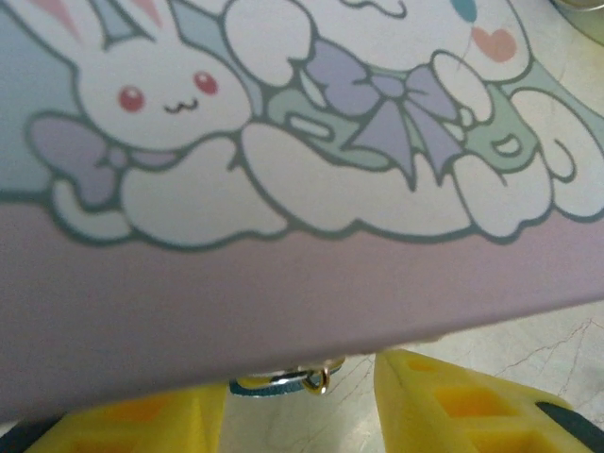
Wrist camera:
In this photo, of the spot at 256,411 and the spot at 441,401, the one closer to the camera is the spot at 441,401.
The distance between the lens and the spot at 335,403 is 4.2 inches.
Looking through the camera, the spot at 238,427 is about 3.7 inches away.
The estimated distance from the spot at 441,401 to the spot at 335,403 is 1.7 inches.
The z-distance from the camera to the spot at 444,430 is 2.2 inches.
